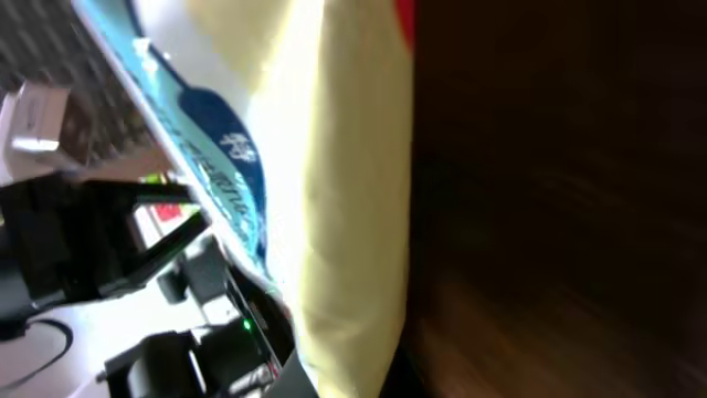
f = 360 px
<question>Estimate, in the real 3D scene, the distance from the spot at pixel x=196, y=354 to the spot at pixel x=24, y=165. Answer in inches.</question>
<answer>~9.7 inches</answer>
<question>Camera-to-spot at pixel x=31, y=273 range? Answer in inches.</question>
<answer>~6.6 inches</answer>
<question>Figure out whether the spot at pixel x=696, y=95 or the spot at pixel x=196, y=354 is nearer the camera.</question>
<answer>The spot at pixel x=696, y=95</answer>
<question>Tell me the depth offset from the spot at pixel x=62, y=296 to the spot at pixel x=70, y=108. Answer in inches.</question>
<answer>~1.9 inches</answer>
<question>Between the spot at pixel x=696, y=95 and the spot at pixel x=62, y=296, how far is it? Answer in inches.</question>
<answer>~9.0 inches</answer>
